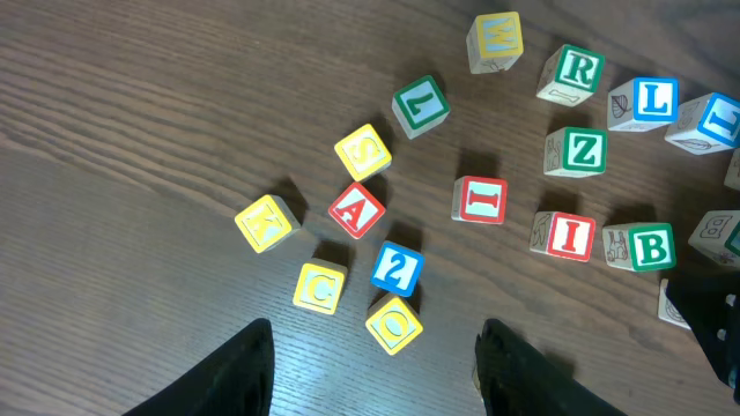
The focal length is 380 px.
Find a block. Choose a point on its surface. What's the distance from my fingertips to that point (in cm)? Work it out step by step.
Where the fingertips would meet: at (368, 341), depth: about 9.5 cm
Block: at (420, 105), depth: about 25.7 cm
Ahead = object depth - fingertip depth = 25.7 - 9.5 = 16.2 cm
Right of the fingertips: about 3.4 cm
Down from the fingertips: about -10.4 cm
Straight-line distance = sqrt(ahead^2 + right^2 + down^2) = sqrt(16.2^2 + 3.4^2 + (-10.4)^2) = 19.5 cm
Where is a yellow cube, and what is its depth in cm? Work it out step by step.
Pixel: (361, 149)
Edges: (351, 134), (376, 173)
Apparent span = sqrt((376 - 351)^2 + (173 - 134)^2) = 46 px
Physical span: about 3.1 cm
Depth = focal length * physical span / apparent span = 380 * 3.1 / 46 = 25.6 cm
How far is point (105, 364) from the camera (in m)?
0.286
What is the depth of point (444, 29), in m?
0.288
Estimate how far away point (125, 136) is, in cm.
28.9
